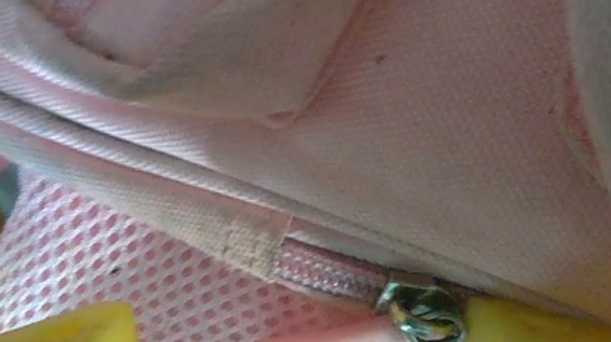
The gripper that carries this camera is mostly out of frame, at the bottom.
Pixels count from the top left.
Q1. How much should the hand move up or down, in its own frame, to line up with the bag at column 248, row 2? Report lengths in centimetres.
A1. Shift 4.9 centimetres up.

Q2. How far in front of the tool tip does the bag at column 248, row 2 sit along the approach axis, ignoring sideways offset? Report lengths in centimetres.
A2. Still 1.5 centimetres.

